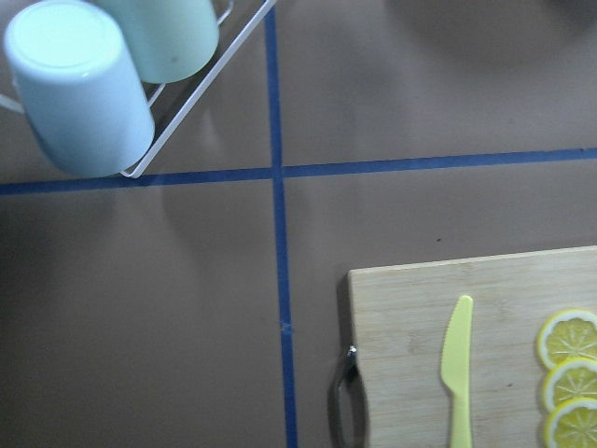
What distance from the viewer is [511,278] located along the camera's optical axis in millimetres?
357

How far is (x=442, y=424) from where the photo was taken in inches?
13.95

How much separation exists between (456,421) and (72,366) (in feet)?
1.057

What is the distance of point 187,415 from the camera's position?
0.366 metres

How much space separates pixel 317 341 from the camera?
1.210 feet

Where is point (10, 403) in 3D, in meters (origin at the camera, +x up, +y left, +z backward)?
(-0.149, 0.242, -0.362)

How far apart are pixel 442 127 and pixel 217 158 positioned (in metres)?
0.194

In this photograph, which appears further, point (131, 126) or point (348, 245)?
point (348, 245)

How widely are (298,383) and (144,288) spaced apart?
0.504 ft

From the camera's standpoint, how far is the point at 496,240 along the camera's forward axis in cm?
37.1

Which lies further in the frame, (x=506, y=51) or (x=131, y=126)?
(x=506, y=51)

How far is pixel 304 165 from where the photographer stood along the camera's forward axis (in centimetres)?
37.2

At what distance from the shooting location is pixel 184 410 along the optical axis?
1.200ft

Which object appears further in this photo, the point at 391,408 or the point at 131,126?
the point at 391,408

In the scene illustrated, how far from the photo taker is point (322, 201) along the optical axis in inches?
14.60

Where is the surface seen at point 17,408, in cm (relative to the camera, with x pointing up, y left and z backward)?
(-15.3, 23.7, -36.2)

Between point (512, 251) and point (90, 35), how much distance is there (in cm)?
34.8

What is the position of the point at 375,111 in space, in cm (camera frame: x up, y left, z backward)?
(9.9, -6.6, -37.2)

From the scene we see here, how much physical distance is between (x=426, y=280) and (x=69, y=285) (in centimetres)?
29.9

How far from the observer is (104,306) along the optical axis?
1.202 ft

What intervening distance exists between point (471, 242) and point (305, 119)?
17.7 cm
